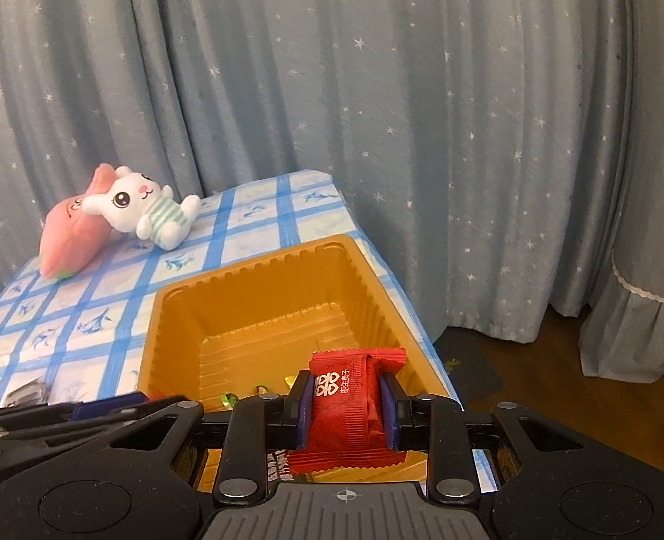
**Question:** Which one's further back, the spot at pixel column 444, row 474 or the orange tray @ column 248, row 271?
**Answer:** The orange tray @ column 248, row 271.

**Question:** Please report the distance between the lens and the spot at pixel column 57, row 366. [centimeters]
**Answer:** 37.9 centimeters.

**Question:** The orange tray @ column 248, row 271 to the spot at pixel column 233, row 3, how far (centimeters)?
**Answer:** 61.4 centimeters.

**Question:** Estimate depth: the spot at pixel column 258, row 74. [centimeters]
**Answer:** 70.7 centimeters.

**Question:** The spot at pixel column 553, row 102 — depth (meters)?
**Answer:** 0.755 meters.

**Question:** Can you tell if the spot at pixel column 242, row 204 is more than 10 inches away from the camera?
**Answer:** Yes.

